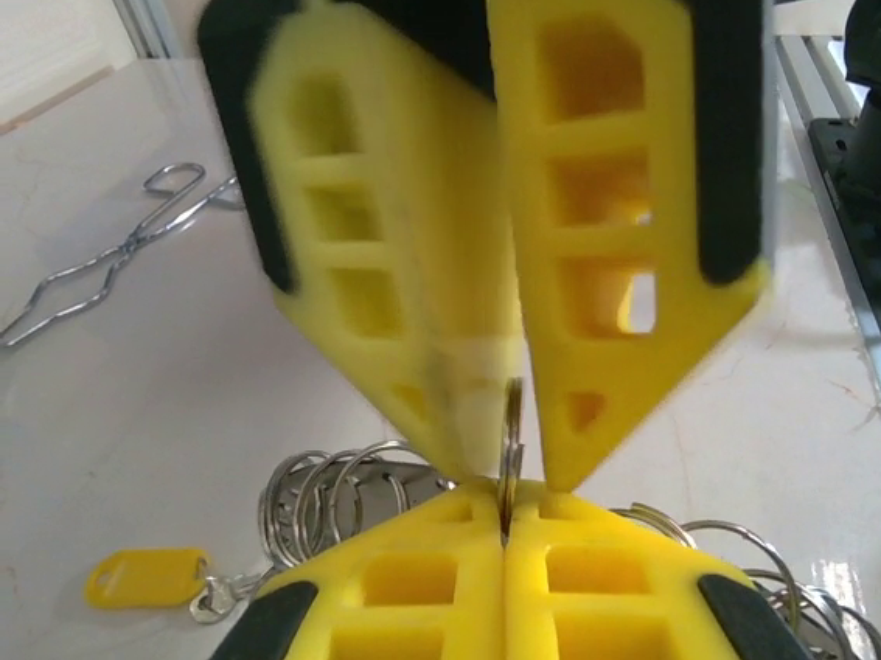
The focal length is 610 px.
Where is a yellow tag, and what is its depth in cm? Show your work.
Location: (163, 576)
Edge pixels: (145, 551), (148, 607)
Apparent size = sqrt((148 - 145)^2 + (607 - 551)^2) = 56 px
Real size: about 2.2 cm
Depth = focal length * real size / apparent size = 610 * 2.2 / 56 = 24.0 cm
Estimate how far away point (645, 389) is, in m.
0.067
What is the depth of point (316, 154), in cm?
7.7
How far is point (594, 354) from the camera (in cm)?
6.8
